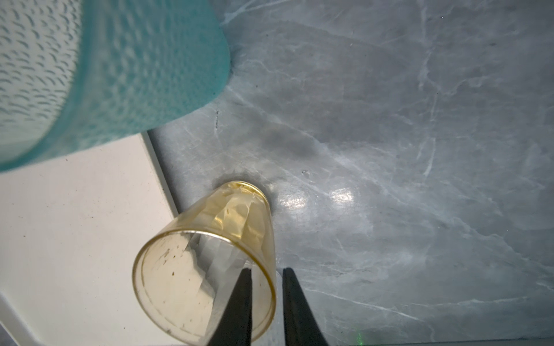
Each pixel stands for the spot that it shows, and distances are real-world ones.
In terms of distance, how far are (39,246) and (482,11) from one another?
0.41m

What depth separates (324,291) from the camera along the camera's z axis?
0.19 metres

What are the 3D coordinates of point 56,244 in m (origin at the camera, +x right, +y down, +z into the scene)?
(-0.219, 0.075, 0.200)

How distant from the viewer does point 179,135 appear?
155 mm

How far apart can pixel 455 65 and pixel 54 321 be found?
0.47 meters

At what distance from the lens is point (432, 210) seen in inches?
6.03

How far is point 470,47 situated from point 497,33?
0.049 ft

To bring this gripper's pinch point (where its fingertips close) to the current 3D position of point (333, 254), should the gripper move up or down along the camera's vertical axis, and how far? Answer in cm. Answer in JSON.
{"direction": "down", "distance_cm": 2.3}

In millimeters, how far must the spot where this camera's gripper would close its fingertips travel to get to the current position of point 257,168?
81

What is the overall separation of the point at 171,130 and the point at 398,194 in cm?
18.5

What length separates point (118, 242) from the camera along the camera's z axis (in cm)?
19.1

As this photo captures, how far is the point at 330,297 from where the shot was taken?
188mm

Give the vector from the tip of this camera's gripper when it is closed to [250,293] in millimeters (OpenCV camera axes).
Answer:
(-7, -1, -14)

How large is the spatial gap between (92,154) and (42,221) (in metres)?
0.10

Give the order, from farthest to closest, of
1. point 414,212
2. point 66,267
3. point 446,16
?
point 66,267 > point 414,212 > point 446,16

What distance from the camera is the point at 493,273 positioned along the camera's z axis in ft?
0.54

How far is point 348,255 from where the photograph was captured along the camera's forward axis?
6.80 inches

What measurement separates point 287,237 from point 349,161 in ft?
0.27

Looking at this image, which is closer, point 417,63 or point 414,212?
point 417,63

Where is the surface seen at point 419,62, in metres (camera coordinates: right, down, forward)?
(0.097, -0.064, 0.126)

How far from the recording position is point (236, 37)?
0.433ft

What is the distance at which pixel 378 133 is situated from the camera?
141 millimetres

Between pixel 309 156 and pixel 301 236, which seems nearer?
pixel 309 156

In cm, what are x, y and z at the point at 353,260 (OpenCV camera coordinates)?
(7.4, 7.8, 17.4)

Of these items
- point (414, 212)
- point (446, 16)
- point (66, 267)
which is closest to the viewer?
point (446, 16)

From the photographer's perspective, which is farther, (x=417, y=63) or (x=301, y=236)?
(x=301, y=236)

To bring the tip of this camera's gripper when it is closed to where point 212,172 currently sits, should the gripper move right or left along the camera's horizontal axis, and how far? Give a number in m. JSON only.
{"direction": "left", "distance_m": 0.047}
